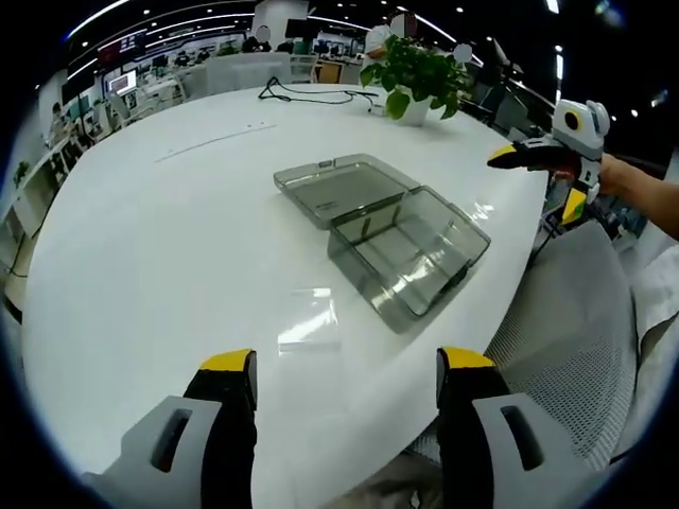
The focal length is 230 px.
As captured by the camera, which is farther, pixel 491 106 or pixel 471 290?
pixel 491 106

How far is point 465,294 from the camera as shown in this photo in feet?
0.758

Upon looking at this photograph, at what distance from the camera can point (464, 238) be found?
25.2 centimetres

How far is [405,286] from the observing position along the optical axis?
8.77 inches

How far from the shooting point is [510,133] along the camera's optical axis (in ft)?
11.316

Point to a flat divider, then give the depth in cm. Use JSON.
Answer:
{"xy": [309, 321], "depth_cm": 18.5}

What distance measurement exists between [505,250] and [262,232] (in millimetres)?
364

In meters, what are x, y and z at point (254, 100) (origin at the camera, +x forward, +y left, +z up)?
(0.605, 0.318, 0.541)

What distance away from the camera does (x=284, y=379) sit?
15.0cm

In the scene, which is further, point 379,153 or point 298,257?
point 379,153

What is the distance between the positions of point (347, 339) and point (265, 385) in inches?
3.10

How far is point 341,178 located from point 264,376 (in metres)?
0.249

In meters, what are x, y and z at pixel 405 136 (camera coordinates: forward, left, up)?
(0.531, -0.166, 0.318)

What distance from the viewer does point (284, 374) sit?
152 mm

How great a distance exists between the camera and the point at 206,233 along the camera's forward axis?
222mm

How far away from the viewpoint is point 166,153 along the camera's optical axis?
32.8cm

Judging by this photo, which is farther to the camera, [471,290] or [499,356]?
[471,290]

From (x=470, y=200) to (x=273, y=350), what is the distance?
1.337 feet

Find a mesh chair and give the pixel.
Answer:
(578,319)

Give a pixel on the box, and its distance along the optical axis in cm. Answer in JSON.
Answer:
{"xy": [410, 249], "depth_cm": 25.8}
